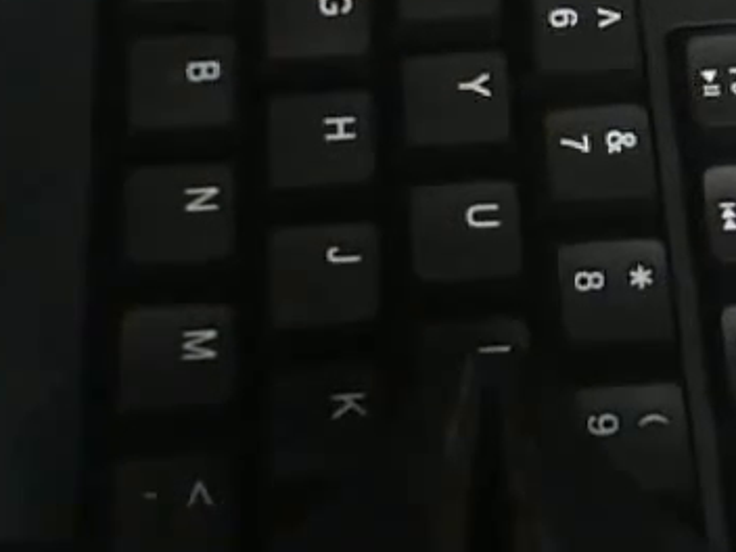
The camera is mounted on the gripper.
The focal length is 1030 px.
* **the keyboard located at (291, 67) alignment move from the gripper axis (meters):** left 0.026, up 0.040
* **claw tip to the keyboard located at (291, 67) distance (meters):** 0.063
